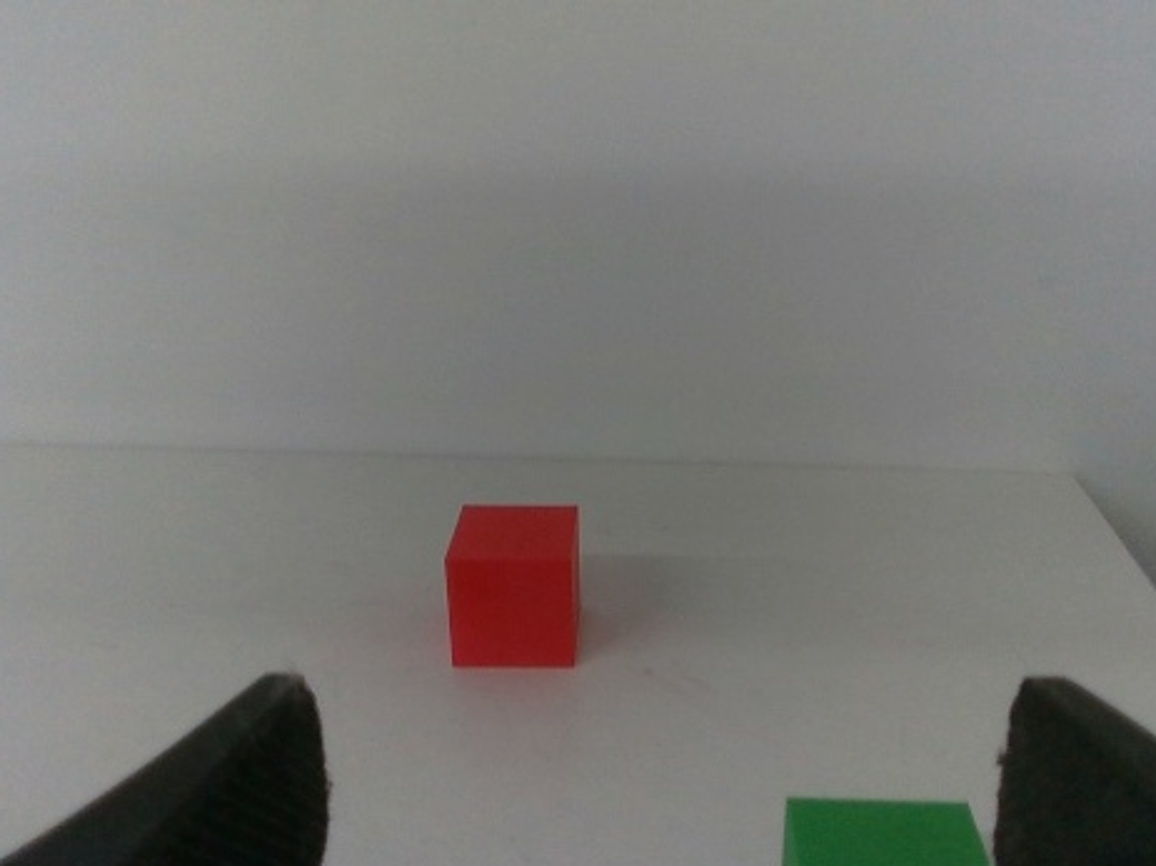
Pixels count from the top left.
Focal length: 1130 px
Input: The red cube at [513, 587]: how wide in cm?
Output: 5.0
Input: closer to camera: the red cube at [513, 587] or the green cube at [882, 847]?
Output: green cube
